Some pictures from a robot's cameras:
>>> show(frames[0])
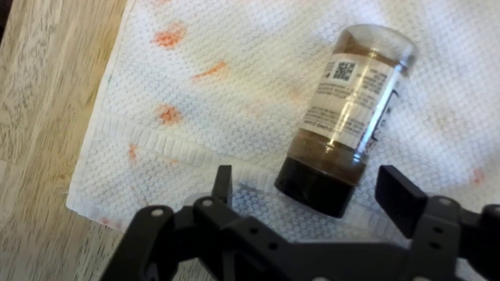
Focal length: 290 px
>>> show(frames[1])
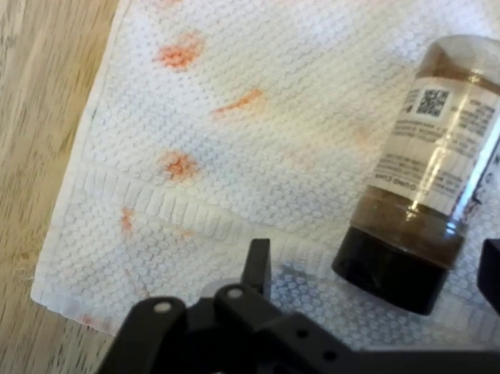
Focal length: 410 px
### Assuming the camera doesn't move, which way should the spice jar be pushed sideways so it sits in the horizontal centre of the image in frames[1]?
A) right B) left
B

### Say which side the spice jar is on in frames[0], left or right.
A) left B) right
B

